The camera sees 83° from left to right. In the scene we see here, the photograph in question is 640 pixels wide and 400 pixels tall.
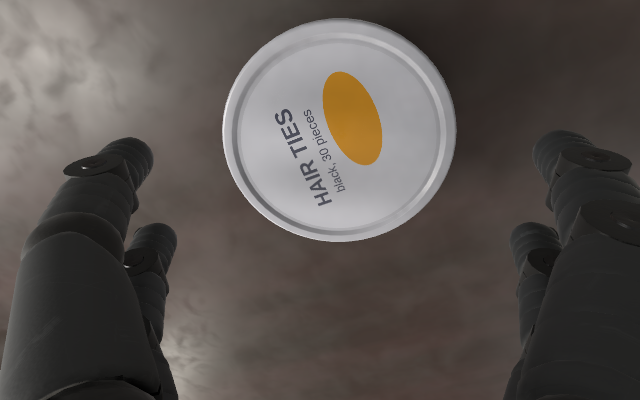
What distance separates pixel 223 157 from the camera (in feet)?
0.845

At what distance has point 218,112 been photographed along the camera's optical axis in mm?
241

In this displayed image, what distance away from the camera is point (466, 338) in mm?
337

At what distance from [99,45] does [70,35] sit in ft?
0.058

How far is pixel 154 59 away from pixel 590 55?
0.263m

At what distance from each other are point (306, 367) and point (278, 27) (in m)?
0.317

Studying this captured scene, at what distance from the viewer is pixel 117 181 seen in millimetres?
101

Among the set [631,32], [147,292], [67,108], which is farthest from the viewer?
[67,108]

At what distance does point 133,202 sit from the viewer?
4.40 inches

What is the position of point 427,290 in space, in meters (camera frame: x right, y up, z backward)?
(0.092, -0.078, -0.310)

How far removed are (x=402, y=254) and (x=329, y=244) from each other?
0.060 m

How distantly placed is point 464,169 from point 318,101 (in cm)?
13.6

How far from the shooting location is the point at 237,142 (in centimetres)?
17.7

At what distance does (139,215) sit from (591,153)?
28.9 cm

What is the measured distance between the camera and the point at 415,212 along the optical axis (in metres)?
0.190

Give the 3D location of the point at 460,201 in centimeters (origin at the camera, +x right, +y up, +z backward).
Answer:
(10.3, -0.1, -26.5)

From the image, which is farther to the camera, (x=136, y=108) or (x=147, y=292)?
(x=136, y=108)

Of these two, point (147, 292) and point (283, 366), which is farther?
point (283, 366)

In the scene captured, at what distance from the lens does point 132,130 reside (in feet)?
0.823

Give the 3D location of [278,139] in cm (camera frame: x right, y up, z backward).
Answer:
(-2.0, 2.9, -17.5)

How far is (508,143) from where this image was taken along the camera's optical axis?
24.1 cm

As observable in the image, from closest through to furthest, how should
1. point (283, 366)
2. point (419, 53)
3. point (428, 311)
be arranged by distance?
1. point (419, 53)
2. point (428, 311)
3. point (283, 366)

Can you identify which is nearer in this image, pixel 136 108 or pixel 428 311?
pixel 136 108
